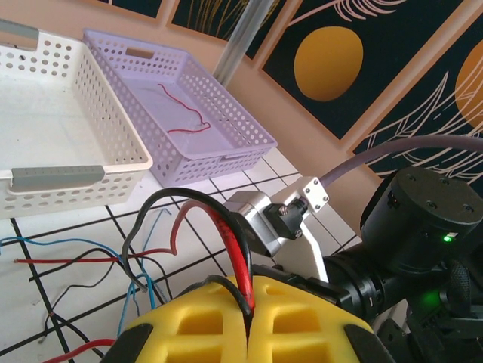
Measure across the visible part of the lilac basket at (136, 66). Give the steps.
True size ≈ 35.5 cm
Opposite edges: (89, 29), (229, 173)
Apparent size = sqrt((229 - 89)^2 + (173 - 29)^2) = 201 px
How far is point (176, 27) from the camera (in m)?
0.71
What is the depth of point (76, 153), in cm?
41.8
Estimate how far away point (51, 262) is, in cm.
30.3
